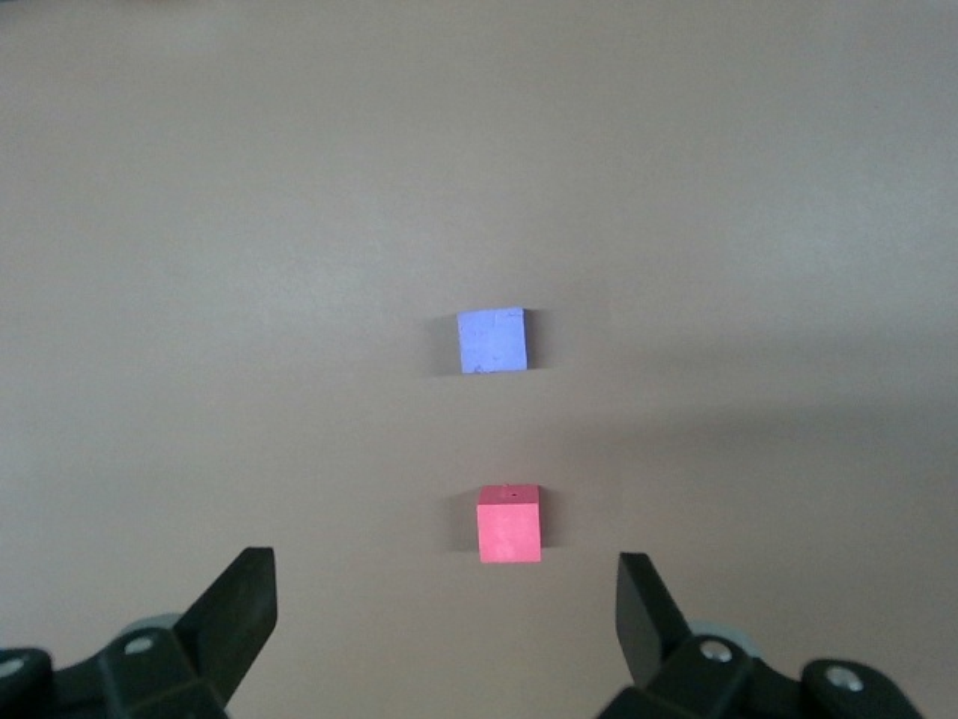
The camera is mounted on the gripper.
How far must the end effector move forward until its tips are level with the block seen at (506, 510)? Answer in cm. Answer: Close to 39.2cm.
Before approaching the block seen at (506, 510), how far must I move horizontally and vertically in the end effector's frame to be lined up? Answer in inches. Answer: Move the gripper 1.3in right and 4.4in down.
